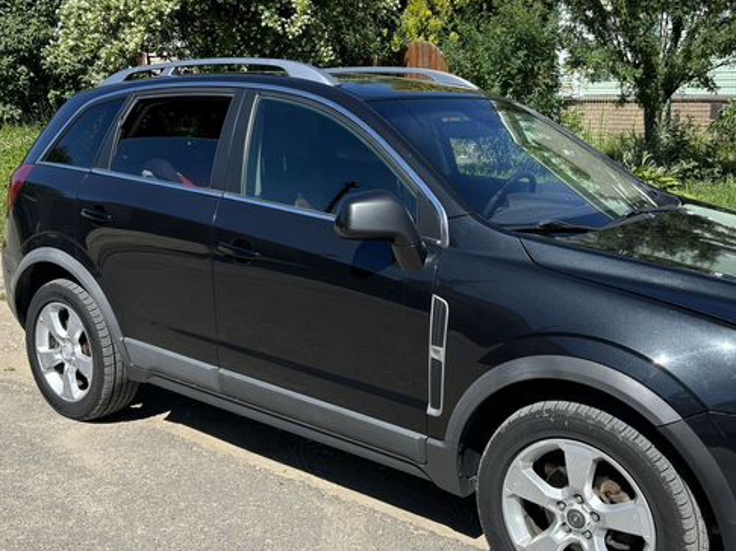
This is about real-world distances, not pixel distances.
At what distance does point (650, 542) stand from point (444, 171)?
1501 millimetres

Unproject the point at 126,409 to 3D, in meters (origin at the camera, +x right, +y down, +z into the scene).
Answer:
(-1.31, 0.73, 4.84)

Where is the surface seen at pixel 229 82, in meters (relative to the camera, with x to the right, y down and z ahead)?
(-0.63, -0.88, 3.99)

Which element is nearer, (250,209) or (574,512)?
(574,512)

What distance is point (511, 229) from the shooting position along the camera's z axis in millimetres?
3088

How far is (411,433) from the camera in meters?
3.23

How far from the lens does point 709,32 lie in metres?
9.73

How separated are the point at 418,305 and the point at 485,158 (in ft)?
2.91

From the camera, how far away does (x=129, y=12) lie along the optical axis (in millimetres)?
9302

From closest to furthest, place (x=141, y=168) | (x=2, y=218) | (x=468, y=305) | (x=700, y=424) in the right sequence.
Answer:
(x=700, y=424) → (x=468, y=305) → (x=141, y=168) → (x=2, y=218)

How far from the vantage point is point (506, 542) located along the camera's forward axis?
299cm

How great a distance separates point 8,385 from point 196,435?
4.85ft

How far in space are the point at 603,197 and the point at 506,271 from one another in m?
0.96

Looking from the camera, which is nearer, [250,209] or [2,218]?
[250,209]

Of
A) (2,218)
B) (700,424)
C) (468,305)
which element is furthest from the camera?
(2,218)

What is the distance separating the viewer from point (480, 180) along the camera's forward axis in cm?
339

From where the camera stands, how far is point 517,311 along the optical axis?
9.42 ft

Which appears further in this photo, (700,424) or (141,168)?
(141,168)

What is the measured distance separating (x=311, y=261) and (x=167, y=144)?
123cm

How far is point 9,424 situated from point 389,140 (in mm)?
2684

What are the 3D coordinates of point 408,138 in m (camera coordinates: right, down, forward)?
(0.16, -0.54, 3.38)

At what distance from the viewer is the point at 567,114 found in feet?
42.5

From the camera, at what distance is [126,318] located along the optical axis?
14.0 ft
